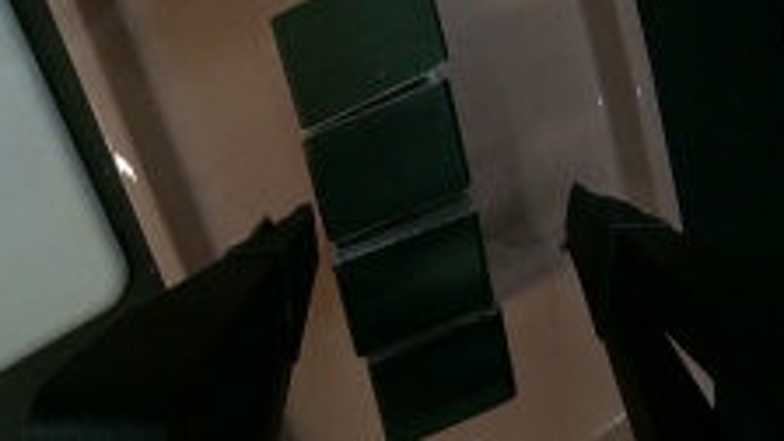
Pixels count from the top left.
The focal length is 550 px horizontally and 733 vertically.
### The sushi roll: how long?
3.5 cm

